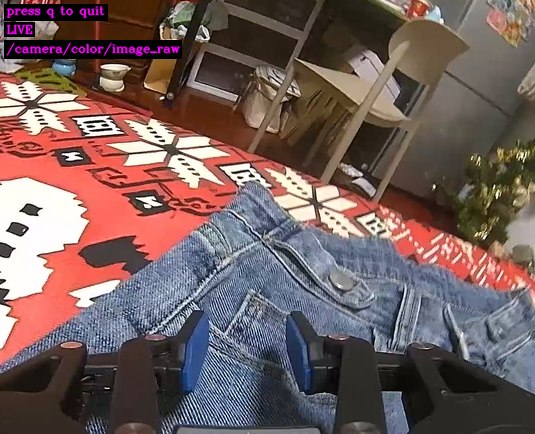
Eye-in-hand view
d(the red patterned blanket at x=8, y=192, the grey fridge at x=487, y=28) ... 172 cm.
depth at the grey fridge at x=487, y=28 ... 128 cm.
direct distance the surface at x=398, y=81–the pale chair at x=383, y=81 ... 73 cm.
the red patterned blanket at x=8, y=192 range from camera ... 19 cm.
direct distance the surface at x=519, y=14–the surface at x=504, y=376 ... 167 cm.
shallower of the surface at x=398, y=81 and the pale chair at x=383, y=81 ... The pale chair at x=383, y=81.
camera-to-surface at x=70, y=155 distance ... 24 cm.
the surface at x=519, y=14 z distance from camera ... 121 cm.
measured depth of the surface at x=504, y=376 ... 23 cm.
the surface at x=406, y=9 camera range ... 138 cm.
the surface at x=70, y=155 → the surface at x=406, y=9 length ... 159 cm.
